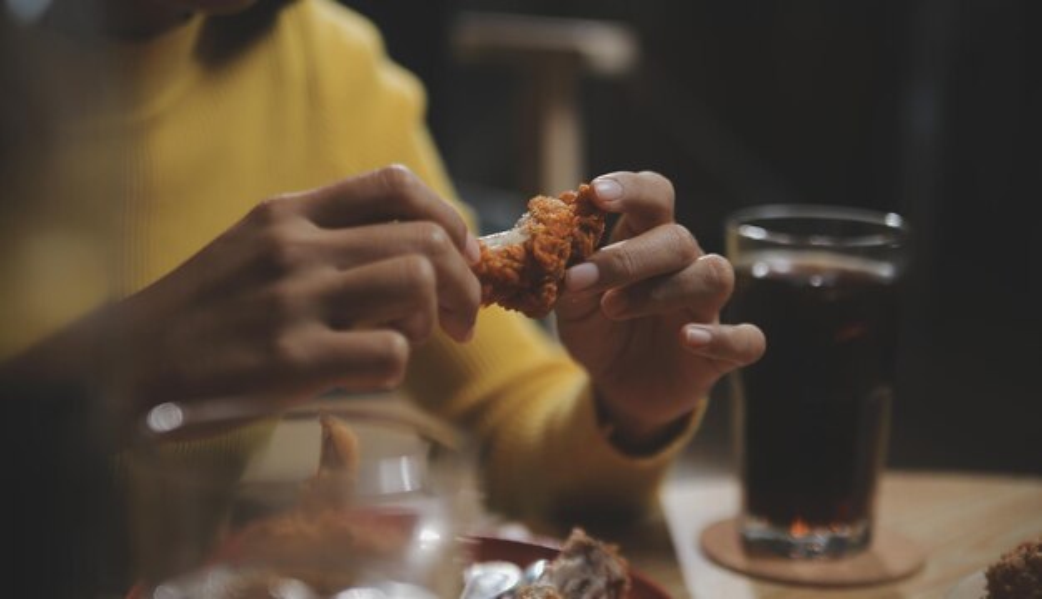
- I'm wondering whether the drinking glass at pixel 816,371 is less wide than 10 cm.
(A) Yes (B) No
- (A)
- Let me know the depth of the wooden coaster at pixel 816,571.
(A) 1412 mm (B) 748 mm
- (B)
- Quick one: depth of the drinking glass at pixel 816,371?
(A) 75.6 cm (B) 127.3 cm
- (A)
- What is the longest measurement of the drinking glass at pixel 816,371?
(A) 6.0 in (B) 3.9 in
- (A)
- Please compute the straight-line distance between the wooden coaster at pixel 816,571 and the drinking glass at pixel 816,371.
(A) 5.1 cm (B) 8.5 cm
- (B)
